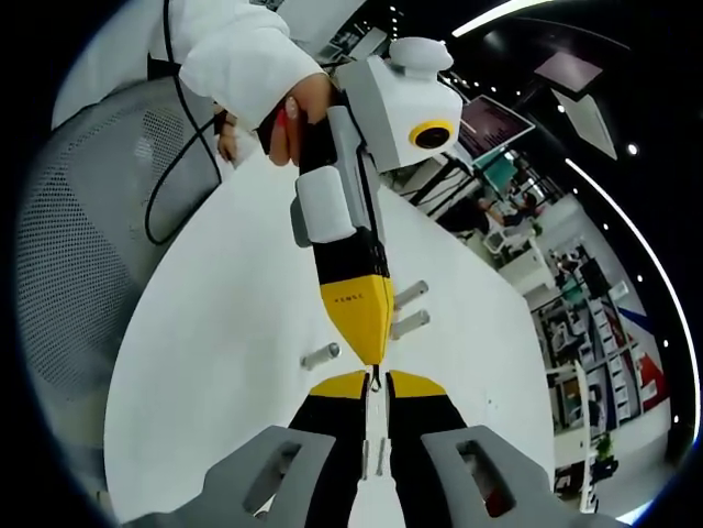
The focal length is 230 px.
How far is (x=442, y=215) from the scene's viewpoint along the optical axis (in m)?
2.323

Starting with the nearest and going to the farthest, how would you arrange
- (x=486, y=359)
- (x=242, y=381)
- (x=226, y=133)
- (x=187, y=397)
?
1. (x=187, y=397)
2. (x=242, y=381)
3. (x=486, y=359)
4. (x=226, y=133)

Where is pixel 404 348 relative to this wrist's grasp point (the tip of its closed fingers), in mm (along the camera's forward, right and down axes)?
(202, 53, 55)

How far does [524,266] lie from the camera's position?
9.912 ft

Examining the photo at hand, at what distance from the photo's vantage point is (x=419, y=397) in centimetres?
8.0

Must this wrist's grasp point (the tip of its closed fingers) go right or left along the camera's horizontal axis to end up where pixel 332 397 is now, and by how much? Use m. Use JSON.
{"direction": "left", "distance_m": 0.017}

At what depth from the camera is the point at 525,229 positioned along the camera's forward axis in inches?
110.71

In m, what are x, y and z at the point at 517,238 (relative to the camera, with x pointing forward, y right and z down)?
(3.017, 2.334, -0.474)

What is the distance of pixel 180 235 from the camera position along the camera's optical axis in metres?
0.207

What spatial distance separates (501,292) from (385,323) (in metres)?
0.779

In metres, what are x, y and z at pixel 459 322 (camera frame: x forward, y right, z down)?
(0.453, 0.196, 0.113)

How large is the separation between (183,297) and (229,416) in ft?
0.411

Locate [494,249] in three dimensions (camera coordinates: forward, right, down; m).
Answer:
(2.359, 1.463, -0.225)

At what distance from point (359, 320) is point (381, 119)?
10.3cm

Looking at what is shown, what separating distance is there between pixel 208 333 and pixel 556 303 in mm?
5517

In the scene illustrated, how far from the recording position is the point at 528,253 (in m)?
3.033

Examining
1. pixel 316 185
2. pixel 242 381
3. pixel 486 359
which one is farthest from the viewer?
pixel 486 359

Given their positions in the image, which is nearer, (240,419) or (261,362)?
(240,419)

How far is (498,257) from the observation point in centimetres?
348.5

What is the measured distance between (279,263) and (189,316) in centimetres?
13.1

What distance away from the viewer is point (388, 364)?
0.295 m

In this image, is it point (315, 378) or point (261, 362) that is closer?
point (261, 362)

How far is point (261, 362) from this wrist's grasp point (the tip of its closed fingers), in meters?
0.138

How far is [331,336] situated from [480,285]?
51.9 centimetres

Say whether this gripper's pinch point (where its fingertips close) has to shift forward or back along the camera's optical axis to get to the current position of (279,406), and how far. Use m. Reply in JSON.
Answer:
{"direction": "forward", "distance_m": 0.063}

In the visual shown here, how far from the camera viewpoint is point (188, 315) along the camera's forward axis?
0.178 metres
